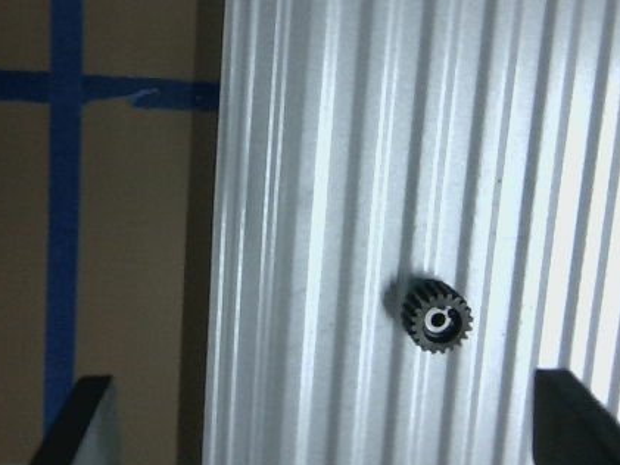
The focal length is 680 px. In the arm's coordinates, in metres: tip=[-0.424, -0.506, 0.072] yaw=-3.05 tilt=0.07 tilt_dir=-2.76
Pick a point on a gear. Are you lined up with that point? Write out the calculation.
Gear: at (435, 311)
Spot straight below the gripper: (290, 293)
Error right in the picture: about 0.047 m
Error up in the picture: about -0.005 m
Picture right, in the arm's axes = (cos(yaw), sin(yaw)) = (cos(-3.05), sin(-3.05)) = (-0.996, -0.091)
Picture up, in the arm's axes = (-sin(yaw), cos(yaw)) = (0.091, -0.996)
Move = error right * picture right + error up * picture up = 0.047 * (-0.996, -0.091) + (-0.005) * (0.091, -0.996) = (-0.047, 0.001) m
Goal = tip + move = (-0.424, -0.506) + (-0.047, 0.001) = (-0.471, -0.505) m
Distance to move = sqrt((-0.047)^2 + 0.001^2) = 0.047 m
Lined up (within 0.02 m)? 0.047 >= 0.02, so no
